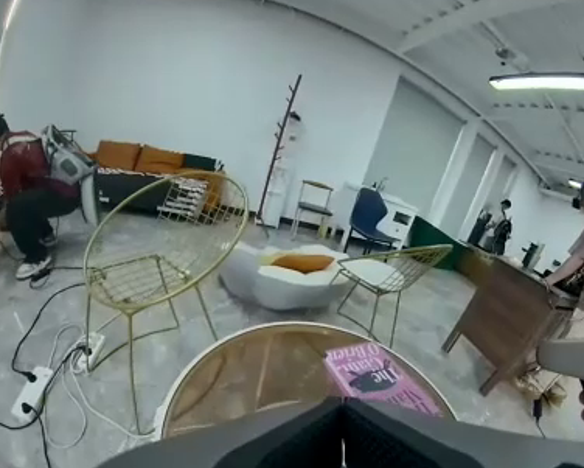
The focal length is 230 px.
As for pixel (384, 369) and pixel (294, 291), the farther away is pixel (294, 291).
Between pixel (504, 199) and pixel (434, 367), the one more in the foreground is pixel (434, 367).
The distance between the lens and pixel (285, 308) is 1.25 metres.
